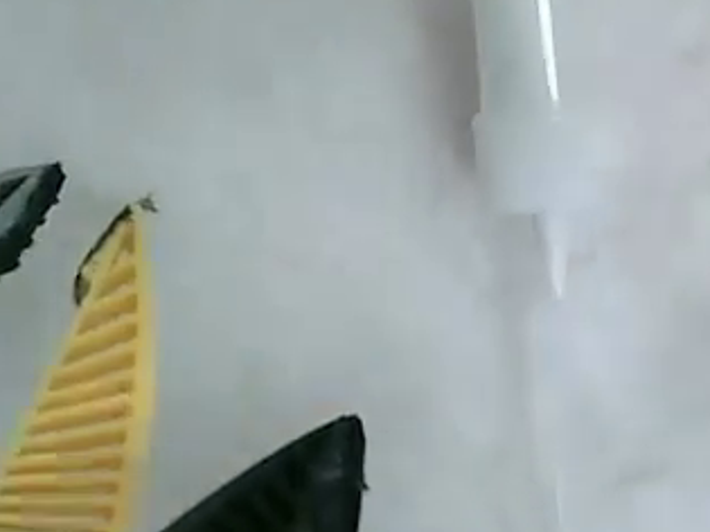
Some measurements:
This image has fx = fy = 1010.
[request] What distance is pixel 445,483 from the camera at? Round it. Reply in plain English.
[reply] The depth is 21 cm.
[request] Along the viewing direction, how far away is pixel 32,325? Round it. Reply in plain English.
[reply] 21 cm, roughly.
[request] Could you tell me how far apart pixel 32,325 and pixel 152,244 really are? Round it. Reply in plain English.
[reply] About 3 cm.
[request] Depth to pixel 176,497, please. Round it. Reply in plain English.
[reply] Somewhere near 22 cm.
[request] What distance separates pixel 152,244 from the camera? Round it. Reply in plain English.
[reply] The depth is 20 cm.
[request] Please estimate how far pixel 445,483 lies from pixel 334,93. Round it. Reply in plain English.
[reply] Roughly 8 cm in a straight line.
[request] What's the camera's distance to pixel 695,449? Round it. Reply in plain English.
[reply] Its depth is about 19 cm.
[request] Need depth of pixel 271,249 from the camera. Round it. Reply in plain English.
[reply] 20 cm.
